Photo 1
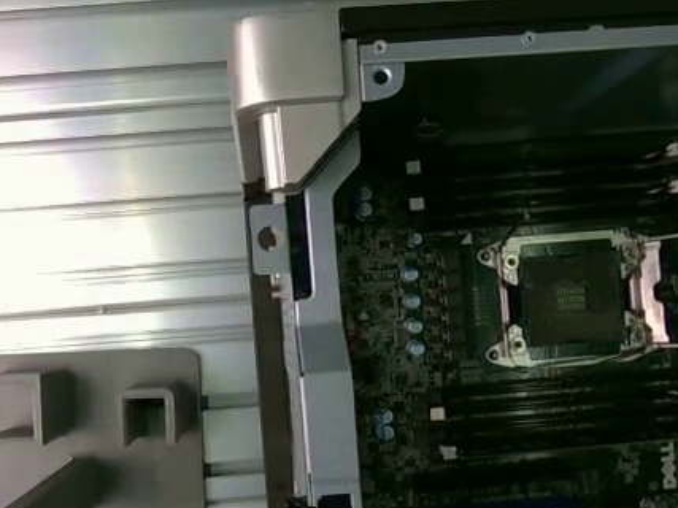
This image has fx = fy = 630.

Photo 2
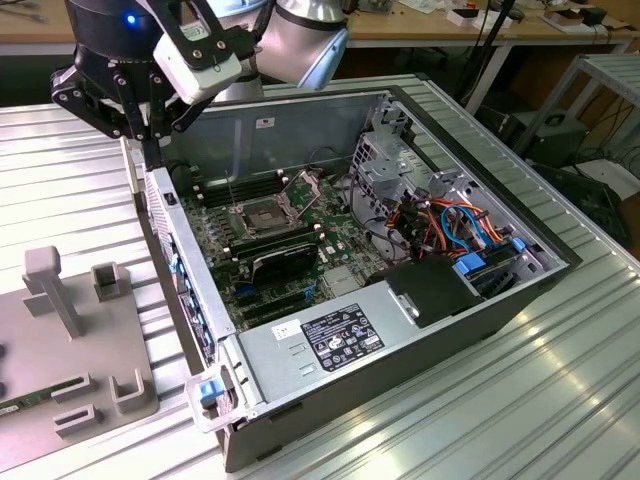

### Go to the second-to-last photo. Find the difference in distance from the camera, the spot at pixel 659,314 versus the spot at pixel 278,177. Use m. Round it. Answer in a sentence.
Along the optical axis, the spot at pixel 659,314 is offset behind the spot at pixel 278,177 by 0.15 m.

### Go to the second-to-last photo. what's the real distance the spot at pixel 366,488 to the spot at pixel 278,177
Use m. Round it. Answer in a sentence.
The vector from the spot at pixel 366,488 to the spot at pixel 278,177 has a length of 0.21 m.

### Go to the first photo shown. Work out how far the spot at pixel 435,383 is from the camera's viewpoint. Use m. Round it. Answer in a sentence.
Along the camera's viewing axis, the spot at pixel 435,383 is 0.36 m out.

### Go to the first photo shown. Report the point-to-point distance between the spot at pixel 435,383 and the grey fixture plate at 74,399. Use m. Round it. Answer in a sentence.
distance from the spot at pixel 435,383 to the grey fixture plate at 74,399 is roughly 0.21 m

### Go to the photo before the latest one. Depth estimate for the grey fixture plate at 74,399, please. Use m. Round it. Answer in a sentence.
From the lens, the grey fixture plate at 74,399 is about 0.35 m away.

